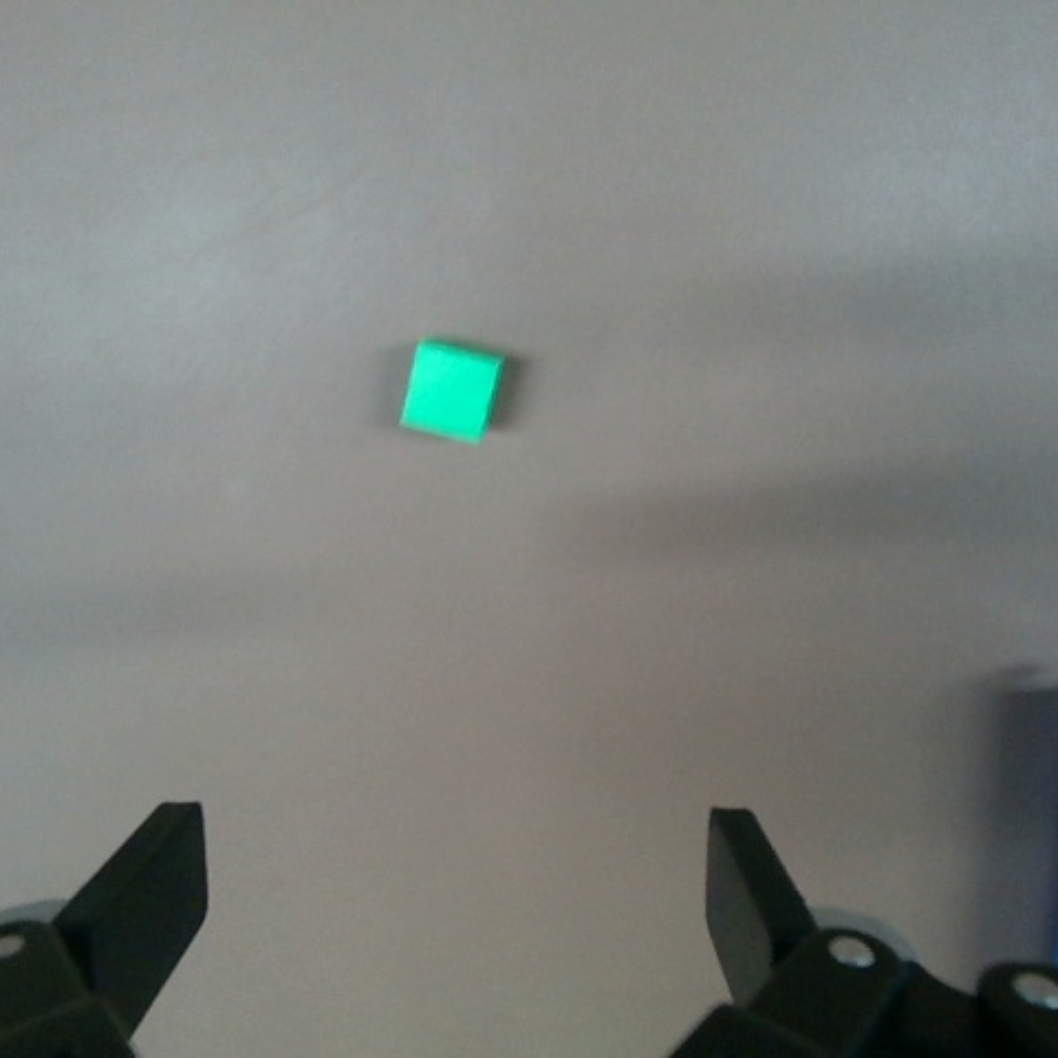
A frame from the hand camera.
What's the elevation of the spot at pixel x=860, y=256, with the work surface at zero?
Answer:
approximately 0.0 inches
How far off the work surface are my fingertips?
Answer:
approximately 10.0 inches
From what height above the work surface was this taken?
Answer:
approximately 15.5 inches
